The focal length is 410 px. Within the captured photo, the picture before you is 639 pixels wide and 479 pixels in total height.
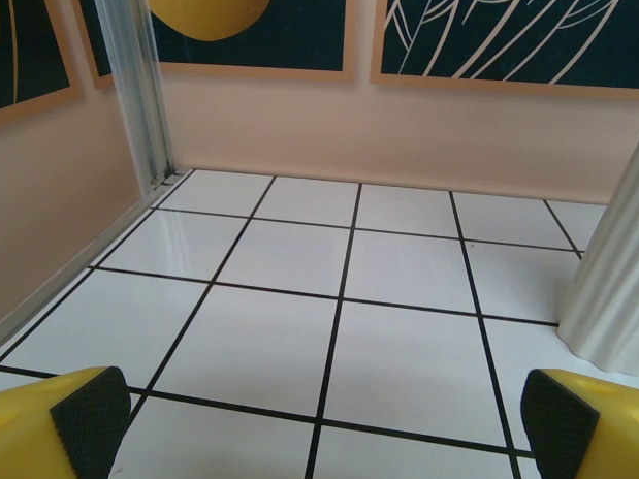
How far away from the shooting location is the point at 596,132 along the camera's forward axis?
0.433 metres

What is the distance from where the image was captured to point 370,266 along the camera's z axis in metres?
0.338

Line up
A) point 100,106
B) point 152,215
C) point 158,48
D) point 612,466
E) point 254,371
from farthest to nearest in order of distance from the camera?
point 158,48 > point 100,106 > point 152,215 > point 254,371 > point 612,466

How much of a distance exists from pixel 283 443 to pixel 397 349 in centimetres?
9.5

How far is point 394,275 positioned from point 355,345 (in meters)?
0.083

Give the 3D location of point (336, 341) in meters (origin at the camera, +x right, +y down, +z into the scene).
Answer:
(0.011, 0.067, 0.270)

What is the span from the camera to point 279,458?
203mm

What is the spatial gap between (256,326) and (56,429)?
0.210 m

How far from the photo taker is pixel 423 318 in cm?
28.9

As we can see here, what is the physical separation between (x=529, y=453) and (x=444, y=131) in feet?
1.134

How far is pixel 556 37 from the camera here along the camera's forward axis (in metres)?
0.396

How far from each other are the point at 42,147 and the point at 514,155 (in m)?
0.478

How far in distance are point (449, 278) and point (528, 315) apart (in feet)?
0.204

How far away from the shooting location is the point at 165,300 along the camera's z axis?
0.300 m

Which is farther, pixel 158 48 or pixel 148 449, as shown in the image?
pixel 158 48

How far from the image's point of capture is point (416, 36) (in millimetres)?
416

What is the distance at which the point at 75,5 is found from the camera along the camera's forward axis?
38.3 centimetres

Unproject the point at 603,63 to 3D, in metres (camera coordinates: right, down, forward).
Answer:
(0.281, -0.174, 0.400)

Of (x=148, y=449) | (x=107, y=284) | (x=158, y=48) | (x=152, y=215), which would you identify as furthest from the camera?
(x=158, y=48)

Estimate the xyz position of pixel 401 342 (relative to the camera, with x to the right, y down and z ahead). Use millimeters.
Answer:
(54, 68, 270)

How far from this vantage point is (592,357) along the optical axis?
253 millimetres

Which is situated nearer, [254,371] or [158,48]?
[254,371]

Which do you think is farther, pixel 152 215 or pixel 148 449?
pixel 152 215
